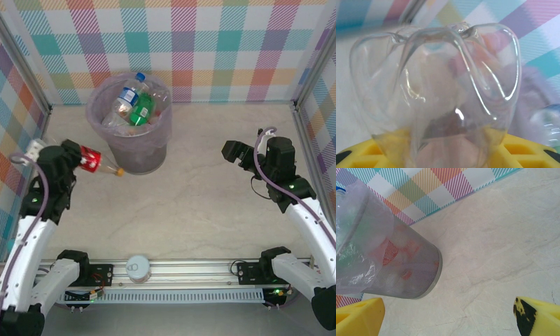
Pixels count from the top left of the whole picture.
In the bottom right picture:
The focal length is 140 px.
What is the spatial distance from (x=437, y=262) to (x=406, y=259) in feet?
0.396

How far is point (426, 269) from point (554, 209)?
1.158 feet

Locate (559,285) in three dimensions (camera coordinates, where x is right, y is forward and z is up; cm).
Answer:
(21.2, 25.5, -6.2)

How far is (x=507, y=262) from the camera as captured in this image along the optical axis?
332mm

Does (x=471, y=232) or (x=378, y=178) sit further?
(x=378, y=178)

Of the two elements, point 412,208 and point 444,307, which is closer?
point 444,307

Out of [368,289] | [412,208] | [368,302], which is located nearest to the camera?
[368,302]

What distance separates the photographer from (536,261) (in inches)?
11.60

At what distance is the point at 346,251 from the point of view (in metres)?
0.239

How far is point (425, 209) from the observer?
65.0 cm

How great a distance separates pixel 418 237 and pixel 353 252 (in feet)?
0.565

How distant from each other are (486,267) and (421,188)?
0.414m

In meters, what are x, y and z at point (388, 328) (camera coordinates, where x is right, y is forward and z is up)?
(-0.210, 0.494, -0.276)

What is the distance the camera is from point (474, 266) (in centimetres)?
38.4

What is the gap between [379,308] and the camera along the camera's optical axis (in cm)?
8.8

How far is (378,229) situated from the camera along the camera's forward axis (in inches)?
10.80

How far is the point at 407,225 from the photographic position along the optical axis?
1.187ft
